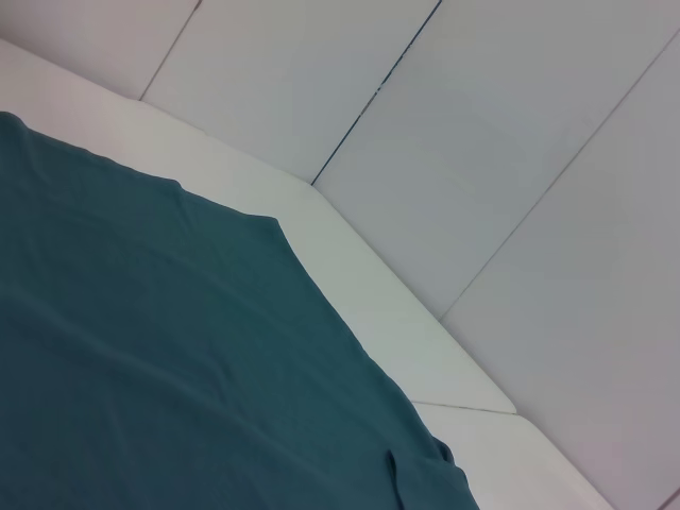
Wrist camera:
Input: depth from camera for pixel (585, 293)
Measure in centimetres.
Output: 90.6 centimetres
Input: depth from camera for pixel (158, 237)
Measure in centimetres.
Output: 61.8 centimetres
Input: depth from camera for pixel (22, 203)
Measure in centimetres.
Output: 51.2 centimetres
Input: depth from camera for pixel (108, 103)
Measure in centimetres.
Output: 87.3 centimetres
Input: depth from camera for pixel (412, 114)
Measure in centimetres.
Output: 115.8 centimetres
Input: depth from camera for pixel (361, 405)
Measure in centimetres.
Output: 59.1 centimetres
